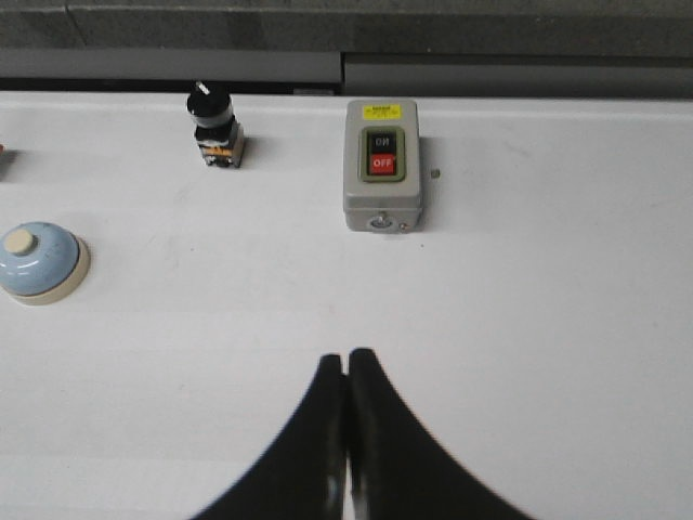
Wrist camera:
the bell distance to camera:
0.381 m
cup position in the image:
Can't see any cup
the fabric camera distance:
Not in view
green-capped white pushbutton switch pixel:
No green-capped white pushbutton switch in this image
